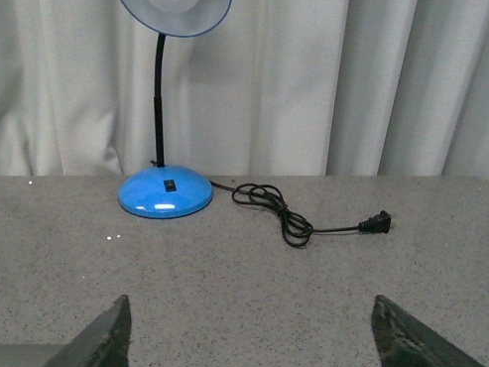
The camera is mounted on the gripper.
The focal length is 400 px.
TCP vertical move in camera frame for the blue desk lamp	Up.
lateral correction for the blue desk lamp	Left.
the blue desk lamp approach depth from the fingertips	36cm.
